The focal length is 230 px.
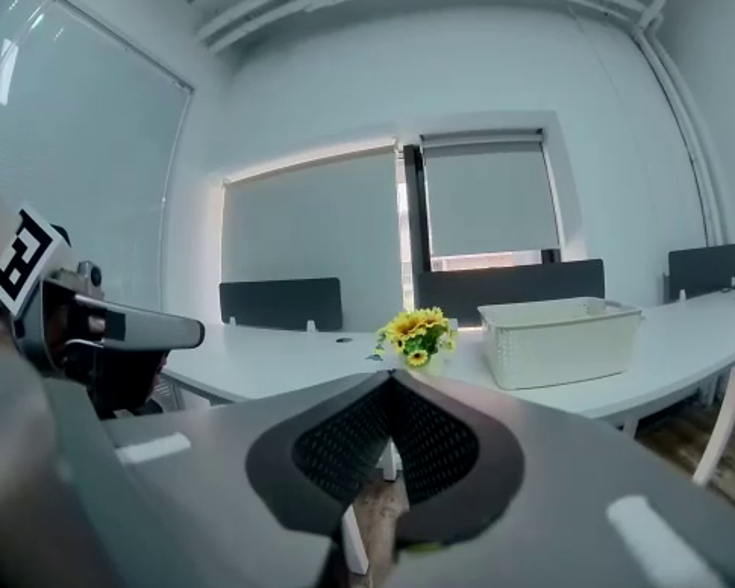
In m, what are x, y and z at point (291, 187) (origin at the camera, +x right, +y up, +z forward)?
(-0.465, 0.619, 1.249)

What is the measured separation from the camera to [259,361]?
0.71m

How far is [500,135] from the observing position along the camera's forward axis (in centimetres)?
90.9

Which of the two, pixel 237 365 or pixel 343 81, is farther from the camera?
pixel 343 81

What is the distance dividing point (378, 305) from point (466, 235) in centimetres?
56.9

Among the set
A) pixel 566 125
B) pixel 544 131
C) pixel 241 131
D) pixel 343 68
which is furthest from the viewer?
pixel 241 131

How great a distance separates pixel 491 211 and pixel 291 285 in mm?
1060

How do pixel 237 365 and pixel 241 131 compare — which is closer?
pixel 237 365

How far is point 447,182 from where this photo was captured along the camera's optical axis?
1.04 metres

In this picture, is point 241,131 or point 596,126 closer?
point 596,126

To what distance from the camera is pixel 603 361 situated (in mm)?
324

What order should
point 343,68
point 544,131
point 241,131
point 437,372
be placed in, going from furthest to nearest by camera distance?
point 241,131 → point 343,68 → point 544,131 → point 437,372

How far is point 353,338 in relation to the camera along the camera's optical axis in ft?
3.09

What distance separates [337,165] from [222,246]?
0.96 meters

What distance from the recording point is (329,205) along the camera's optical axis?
118.5 centimetres

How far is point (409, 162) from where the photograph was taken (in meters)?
1.14

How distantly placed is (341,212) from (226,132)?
1.11 metres

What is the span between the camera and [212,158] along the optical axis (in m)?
1.30

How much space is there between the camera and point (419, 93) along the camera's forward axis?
864 mm

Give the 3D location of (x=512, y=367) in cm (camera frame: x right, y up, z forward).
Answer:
(28.0, -15.4, 39.3)

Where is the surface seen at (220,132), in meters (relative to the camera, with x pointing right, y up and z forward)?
(-1.105, 1.102, 1.279)

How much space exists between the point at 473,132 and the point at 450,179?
1.007 ft

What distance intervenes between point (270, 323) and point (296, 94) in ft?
4.43
